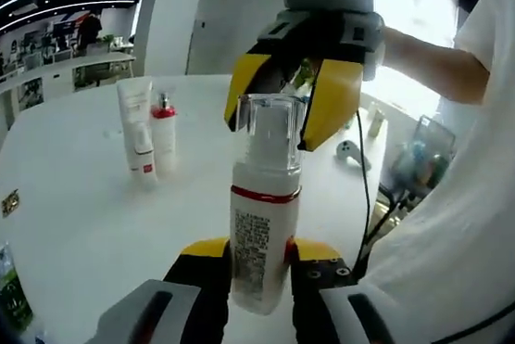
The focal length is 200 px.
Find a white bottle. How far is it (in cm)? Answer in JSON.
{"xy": [266, 174], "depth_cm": 7.8}
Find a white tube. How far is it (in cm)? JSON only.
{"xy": [133, 91], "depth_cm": 23.3}
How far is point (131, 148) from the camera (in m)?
0.265
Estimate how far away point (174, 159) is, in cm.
35.6
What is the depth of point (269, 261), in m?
0.083
